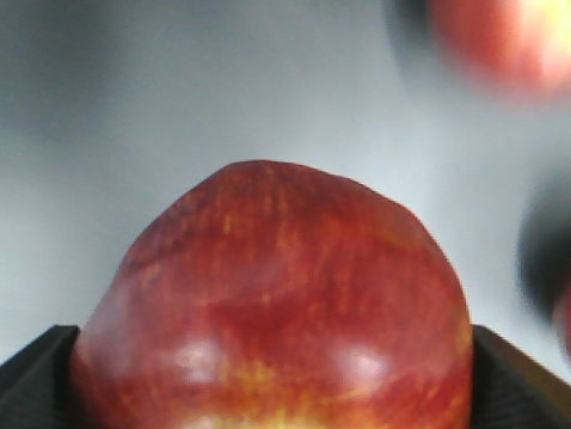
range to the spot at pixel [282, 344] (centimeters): 8.3
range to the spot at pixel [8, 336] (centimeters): 29.5
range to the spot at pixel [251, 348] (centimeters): 8.3
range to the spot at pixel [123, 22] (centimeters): 22.3
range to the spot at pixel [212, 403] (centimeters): 8.3
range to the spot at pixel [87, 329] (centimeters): 9.9
